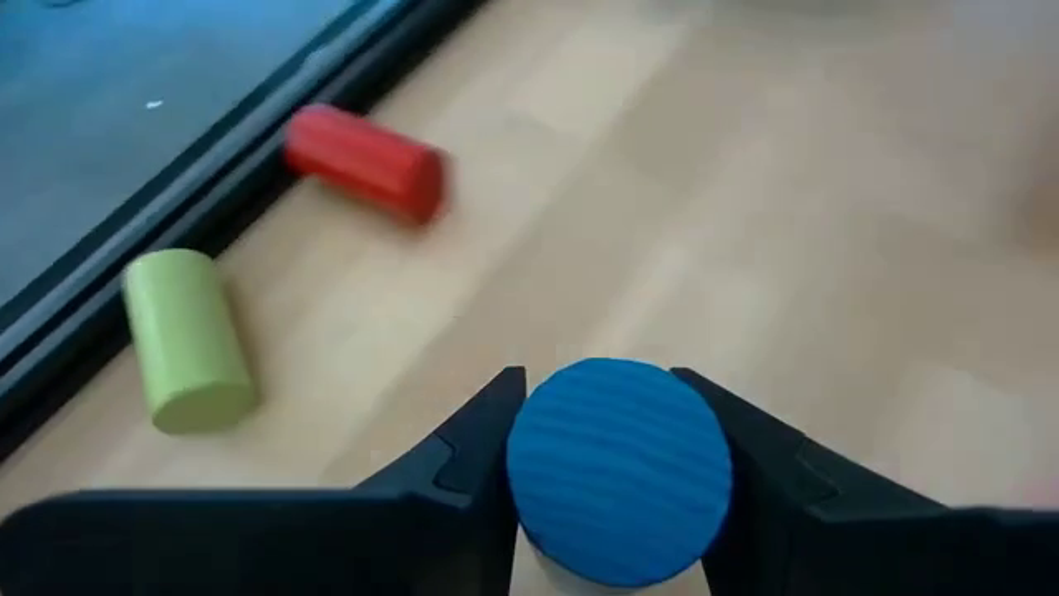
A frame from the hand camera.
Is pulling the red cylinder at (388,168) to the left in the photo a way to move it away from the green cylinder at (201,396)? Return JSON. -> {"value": "no"}
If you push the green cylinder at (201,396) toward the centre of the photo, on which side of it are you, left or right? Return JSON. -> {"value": "left"}
